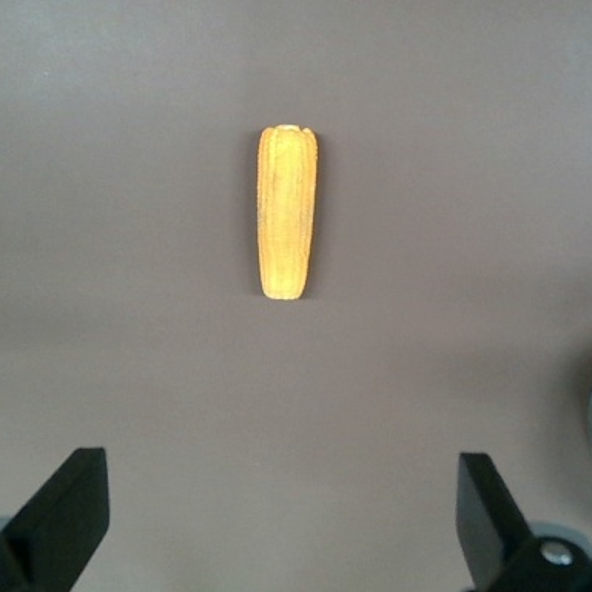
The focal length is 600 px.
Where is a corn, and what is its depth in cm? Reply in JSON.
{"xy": [287, 147], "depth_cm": 50.3}
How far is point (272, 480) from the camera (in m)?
0.613
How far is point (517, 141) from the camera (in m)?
0.542
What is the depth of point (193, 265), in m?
0.571
